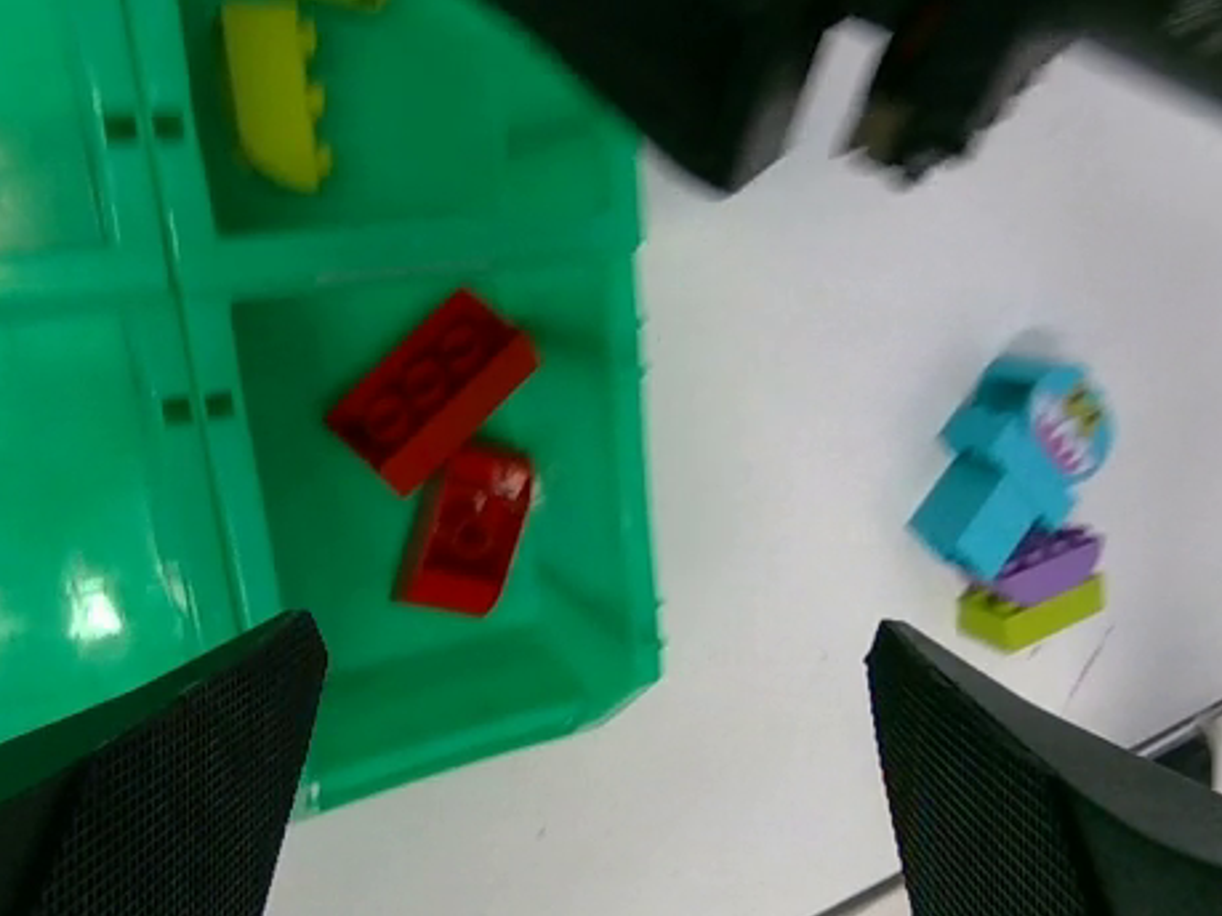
1. Pulled directly away from the camera, would the red lego located at (461, 366) lead the way ahead of the yellow-green lego located at (989, 619)?
No
2. Reading the objects left to right like words in a sentence, does the red lego located at (461, 366) come before or after the yellow-green lego located at (989, 619)?
Before
3. Which way, right or left in the camera's view, would the red lego located at (461, 366) move if kicked on the side turned away from the yellow-green lego located at (989, 619)?
Right
4. Advising a photographer using on-camera flash on two matching objects: which risks being overexposed, the red lego located at (461, 366) or the yellow-green lego located at (989, 619)?
The red lego
